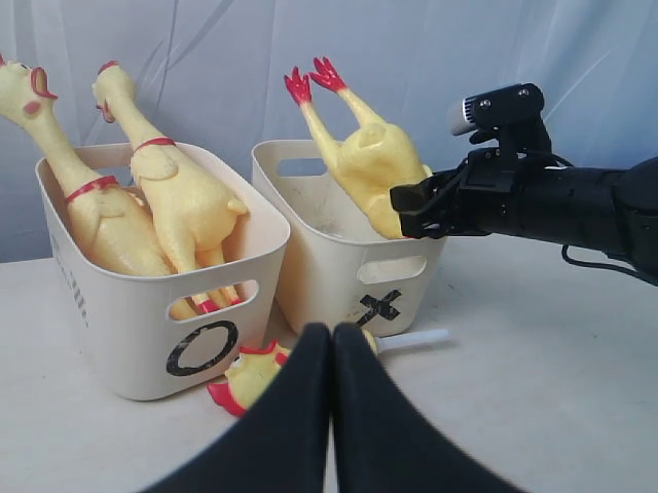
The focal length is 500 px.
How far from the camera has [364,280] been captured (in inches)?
19.60

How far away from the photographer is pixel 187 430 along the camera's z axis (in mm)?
428

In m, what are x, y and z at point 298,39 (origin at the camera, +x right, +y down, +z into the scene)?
(-0.042, -0.265, 0.733)

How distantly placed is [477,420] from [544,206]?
0.777 feet

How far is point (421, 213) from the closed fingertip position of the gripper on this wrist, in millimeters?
335

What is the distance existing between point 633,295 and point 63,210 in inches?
30.08

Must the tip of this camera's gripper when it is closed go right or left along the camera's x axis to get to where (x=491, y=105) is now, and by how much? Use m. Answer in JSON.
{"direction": "right", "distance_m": 0.126}

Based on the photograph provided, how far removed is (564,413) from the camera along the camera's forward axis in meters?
0.53

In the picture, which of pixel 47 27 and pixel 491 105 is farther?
pixel 47 27

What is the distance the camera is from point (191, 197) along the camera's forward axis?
0.49 metres

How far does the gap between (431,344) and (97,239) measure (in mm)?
369

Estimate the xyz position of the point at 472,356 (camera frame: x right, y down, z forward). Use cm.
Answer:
(16.3, 15.1, 57.4)

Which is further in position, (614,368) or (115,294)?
(614,368)

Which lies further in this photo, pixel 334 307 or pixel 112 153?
pixel 112 153

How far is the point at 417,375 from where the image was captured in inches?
21.00

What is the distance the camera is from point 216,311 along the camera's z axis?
16.72 inches

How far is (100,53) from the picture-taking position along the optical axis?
638 millimetres

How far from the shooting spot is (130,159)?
55.6 centimetres

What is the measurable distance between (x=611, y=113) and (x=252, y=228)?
94.3 centimetres

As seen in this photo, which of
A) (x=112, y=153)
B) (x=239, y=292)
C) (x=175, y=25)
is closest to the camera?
(x=239, y=292)

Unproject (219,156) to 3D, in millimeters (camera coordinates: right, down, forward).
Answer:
(-167, -103, 780)

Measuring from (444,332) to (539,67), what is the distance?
62.4 cm

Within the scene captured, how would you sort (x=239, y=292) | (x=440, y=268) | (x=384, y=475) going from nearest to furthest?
(x=384, y=475)
(x=239, y=292)
(x=440, y=268)

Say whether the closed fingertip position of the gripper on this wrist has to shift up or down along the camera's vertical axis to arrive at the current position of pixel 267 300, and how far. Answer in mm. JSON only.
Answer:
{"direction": "down", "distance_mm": 39}

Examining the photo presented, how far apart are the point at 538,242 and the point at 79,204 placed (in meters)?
0.69

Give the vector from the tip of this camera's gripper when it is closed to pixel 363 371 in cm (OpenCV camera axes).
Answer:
(0.5, -0.5, -2.8)

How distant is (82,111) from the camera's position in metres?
0.67
